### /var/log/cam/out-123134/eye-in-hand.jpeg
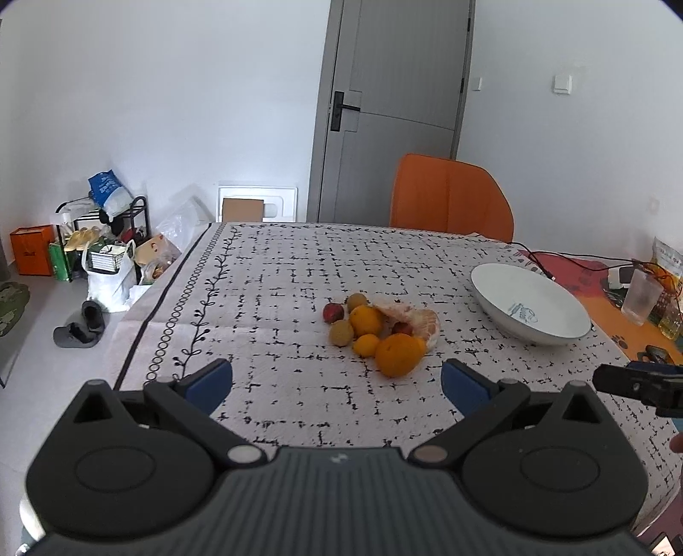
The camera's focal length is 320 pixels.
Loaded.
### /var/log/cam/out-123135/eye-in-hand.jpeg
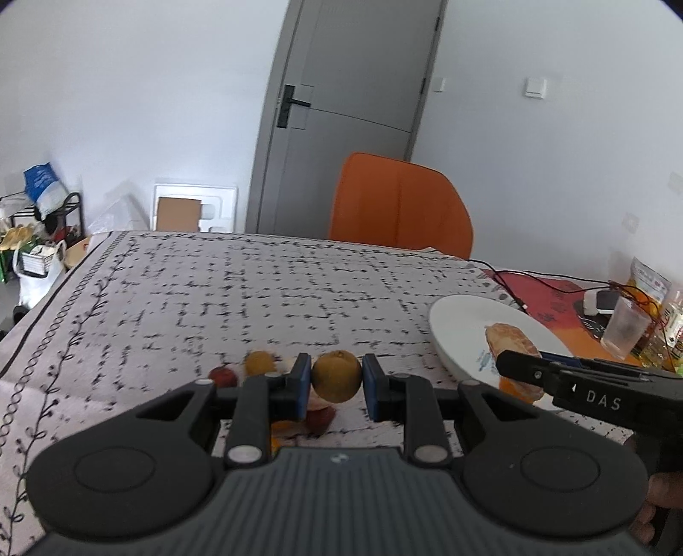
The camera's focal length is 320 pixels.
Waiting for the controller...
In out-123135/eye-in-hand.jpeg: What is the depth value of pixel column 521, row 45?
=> 88 centimetres
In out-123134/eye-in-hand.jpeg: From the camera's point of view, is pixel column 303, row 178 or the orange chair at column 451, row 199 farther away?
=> Pixel column 303, row 178
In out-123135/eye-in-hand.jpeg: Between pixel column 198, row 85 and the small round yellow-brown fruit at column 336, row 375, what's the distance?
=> 169 centimetres
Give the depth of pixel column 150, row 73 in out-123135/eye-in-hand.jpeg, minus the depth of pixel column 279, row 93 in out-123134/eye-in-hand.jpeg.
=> -37 centimetres
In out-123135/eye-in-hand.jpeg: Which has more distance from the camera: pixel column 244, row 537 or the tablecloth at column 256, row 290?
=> The tablecloth at column 256, row 290
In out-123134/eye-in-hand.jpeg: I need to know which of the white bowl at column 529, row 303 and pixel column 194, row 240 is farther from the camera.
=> Pixel column 194, row 240
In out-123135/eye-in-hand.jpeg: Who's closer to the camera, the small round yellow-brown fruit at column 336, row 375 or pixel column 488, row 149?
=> The small round yellow-brown fruit at column 336, row 375
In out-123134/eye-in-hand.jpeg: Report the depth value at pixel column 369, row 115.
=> 162 centimetres
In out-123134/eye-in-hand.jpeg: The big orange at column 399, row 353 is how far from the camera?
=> 29 centimetres
